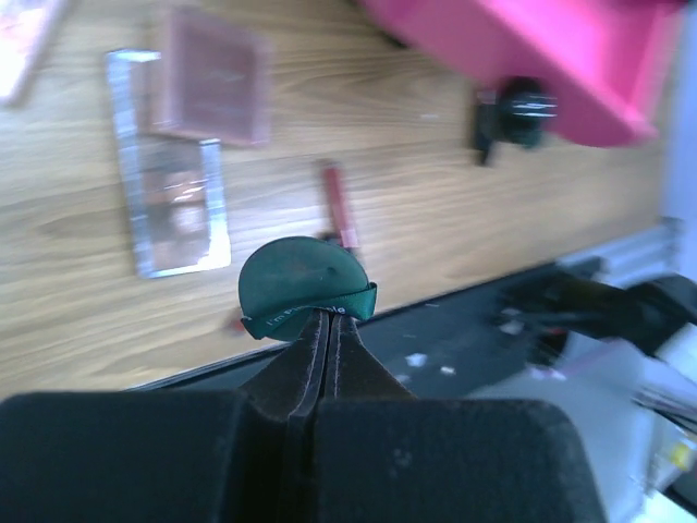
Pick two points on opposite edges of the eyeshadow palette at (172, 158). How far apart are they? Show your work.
Physical span ≈ 5.8 cm
Endpoints: (120, 166), (219, 151)
Apparent span = √((219 − 120)² + (166 − 151)²) = 100 px
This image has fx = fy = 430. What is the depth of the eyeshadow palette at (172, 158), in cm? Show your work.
Distance from the camera = focal length × physical span / apparent span = 430 × 5.8 / 100 = 24.9 cm
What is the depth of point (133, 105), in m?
0.24
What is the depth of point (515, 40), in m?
0.17
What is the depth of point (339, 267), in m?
0.14
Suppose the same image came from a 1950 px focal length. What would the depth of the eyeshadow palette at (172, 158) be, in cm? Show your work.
Distance from the camera = focal length × physical span / apparent span = 1950 × 5.8 / 100 = 113.1 cm
